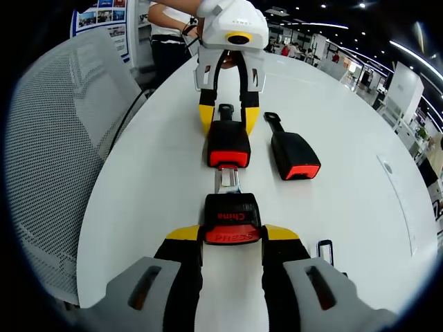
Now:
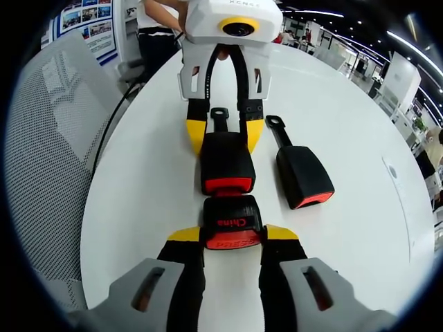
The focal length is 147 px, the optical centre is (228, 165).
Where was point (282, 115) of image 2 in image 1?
[278, 113]
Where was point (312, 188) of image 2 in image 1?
[299, 159]
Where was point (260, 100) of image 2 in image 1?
[257, 92]
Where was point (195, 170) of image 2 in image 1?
[202, 147]
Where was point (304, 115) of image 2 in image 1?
[300, 114]
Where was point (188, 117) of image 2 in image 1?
[200, 103]
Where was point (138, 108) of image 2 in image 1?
[154, 102]
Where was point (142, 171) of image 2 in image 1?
[157, 147]
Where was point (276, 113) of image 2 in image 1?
[274, 112]
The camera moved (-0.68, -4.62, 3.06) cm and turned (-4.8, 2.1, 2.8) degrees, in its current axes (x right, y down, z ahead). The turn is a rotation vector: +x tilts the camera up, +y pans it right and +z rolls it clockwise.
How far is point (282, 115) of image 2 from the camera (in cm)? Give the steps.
Match in image 1: (278, 113)
Lens distortion: too large to triangulate
Estimated depth: about 24.8 cm
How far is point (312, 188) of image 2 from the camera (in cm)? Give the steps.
Match in image 1: (299, 159)
Lens distortion: too large to triangulate
Estimated depth: about 12.9 cm
